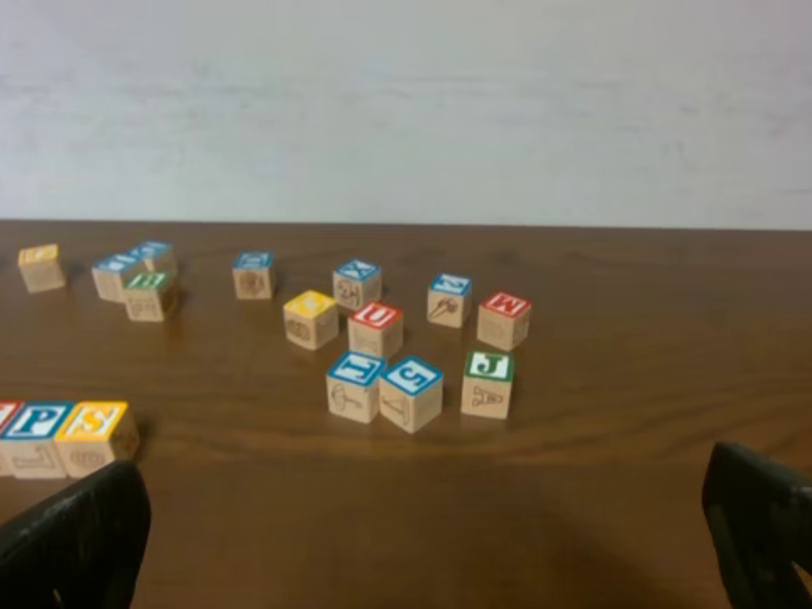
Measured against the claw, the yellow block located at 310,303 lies left.
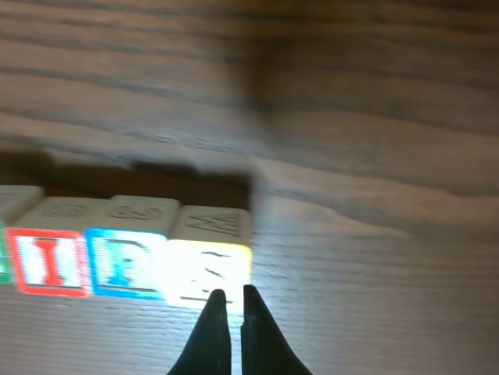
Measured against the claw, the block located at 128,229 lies left.
